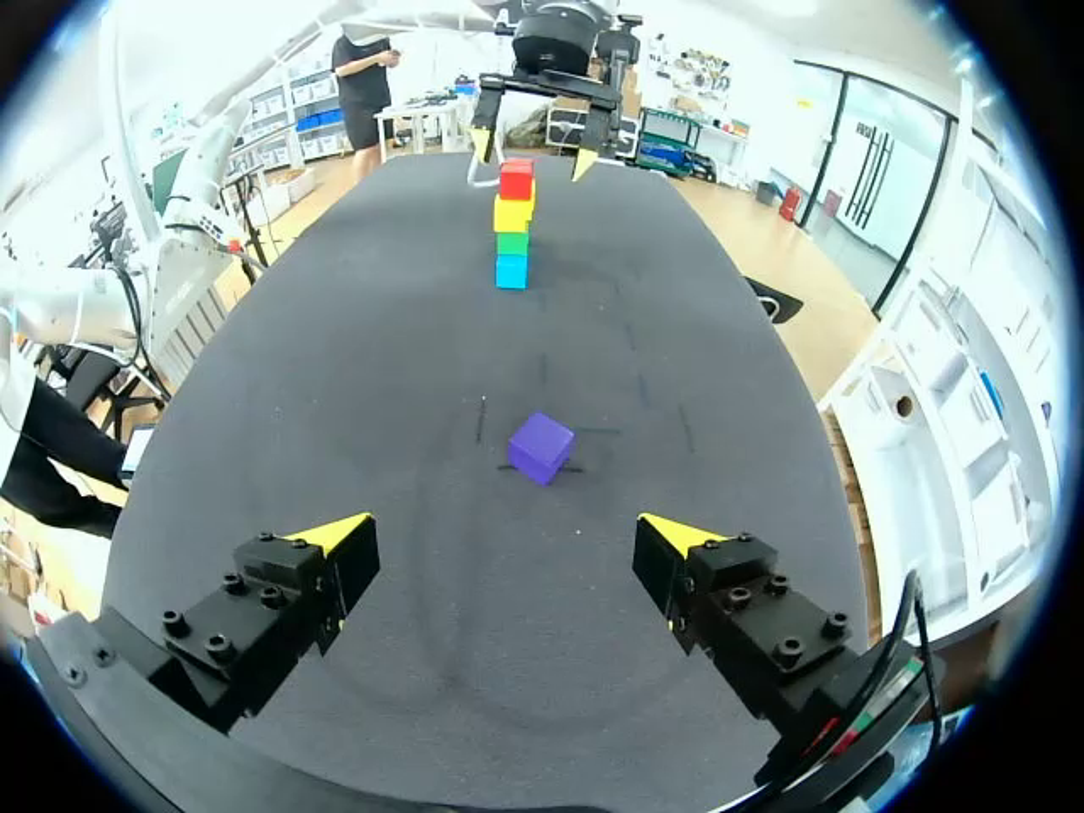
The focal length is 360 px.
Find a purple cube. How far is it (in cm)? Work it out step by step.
Pixel: (541, 447)
Edges: (518, 430), (563, 464)
Span in pixels = √((563 − 518)² + (464 − 430)²) = 56 px
Actual span ≈ 3.4 cm
Depth = focal length × actual span / span in pixels = 360 × 3.4 / 56 = 21.9 cm
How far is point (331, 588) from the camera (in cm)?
6.6
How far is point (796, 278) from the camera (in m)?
2.024
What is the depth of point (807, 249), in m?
2.458
